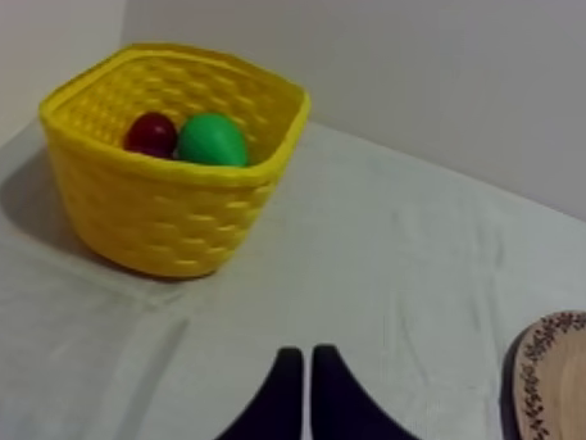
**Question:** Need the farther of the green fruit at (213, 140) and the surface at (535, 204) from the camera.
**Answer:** surface at (535, 204)

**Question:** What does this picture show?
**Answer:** It shows a yellow basket with a red and a green rounded object inside, part of a round patterned item off to the right, and dark gripper tips in the foreground.

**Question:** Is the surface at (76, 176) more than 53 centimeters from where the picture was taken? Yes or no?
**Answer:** No

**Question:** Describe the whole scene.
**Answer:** A yellow basket with a woven pattern stands near a plain wall and holds a dark red round object and a green rounded one. At the right edge, part of a round tan item with a dark patterned border is visible. The dark tips of a gripper reach in from the bottom of the view.

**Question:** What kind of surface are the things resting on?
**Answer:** They are on a pale, whitish surface with faint creases, next to a plain light wall.

